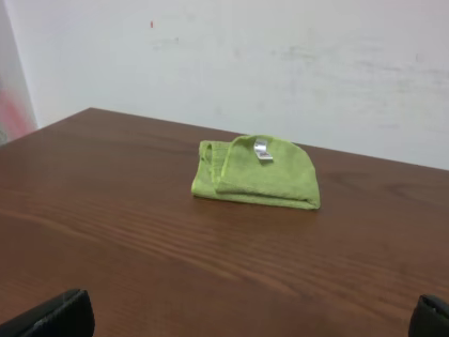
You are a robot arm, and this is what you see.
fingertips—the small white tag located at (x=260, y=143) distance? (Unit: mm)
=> About 417 mm
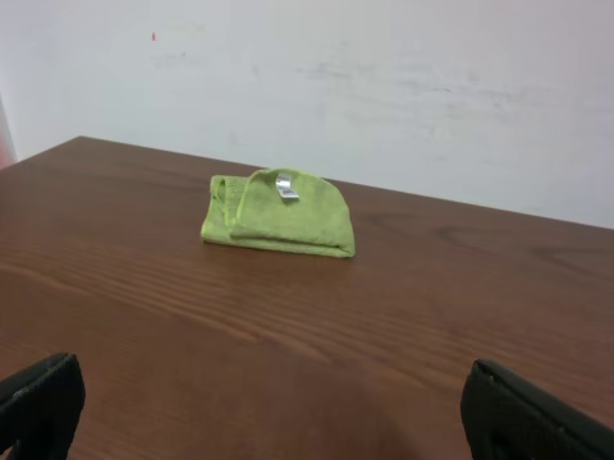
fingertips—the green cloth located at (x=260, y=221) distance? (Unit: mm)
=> About 363 mm
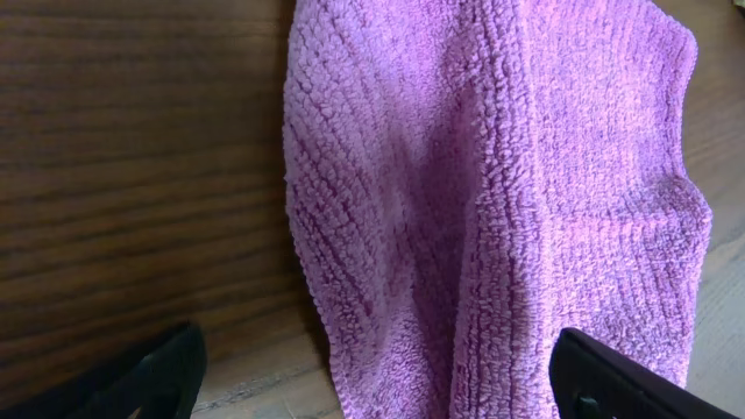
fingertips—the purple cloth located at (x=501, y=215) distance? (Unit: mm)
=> About 57 mm
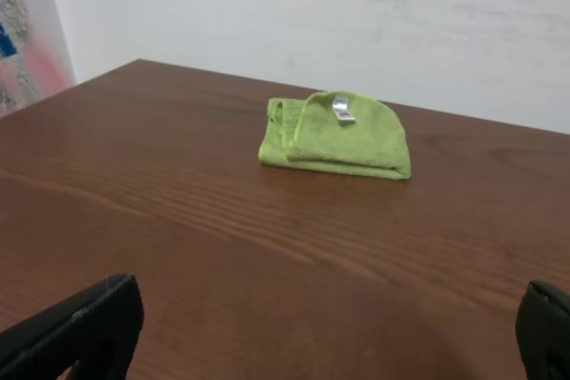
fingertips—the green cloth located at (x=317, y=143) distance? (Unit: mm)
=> About 363 mm
